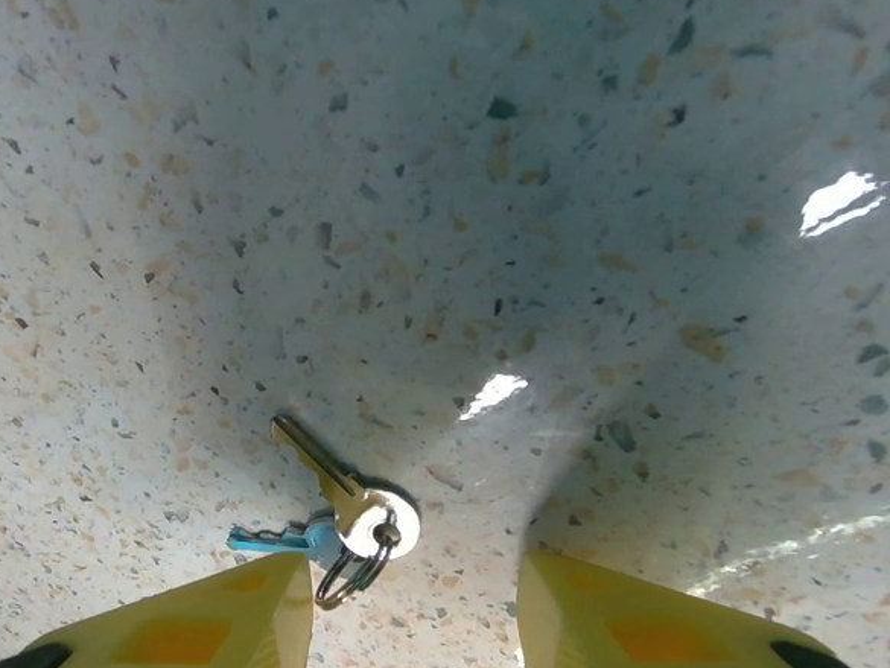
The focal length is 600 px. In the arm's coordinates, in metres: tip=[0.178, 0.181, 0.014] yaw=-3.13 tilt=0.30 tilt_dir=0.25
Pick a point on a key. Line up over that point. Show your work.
Key: pixel (375, 518)
Spot straight below the gripper: (426, 545)
Error right in the image ≈ -0.008 m
Error up in the image ≈ 0.006 m
Image right, in the arm's axes = (cos(yaw), sin(yaw)) = (cos(-3.13), sin(-3.13)) = (-1.000, -0.012)
Image up, in the arm's axes = (-sin(yaw), cos(yaw)) = (0.012, -1.000)
Move = error right · image right + error up · image up = -0.008 · (-1.000, -0.012) + 0.006 · (0.012, -1.000) = (0.008, -0.006) m
Target = tip + move = (0.178, 0.181) + (0.008, -0.006) = (0.186, 0.175) m
Length of the move = √(0.008² + (-0.006)²) = 0.010 m
Lined up to begin with (within 0.02 m)? 0.010 < 0.02, so yes
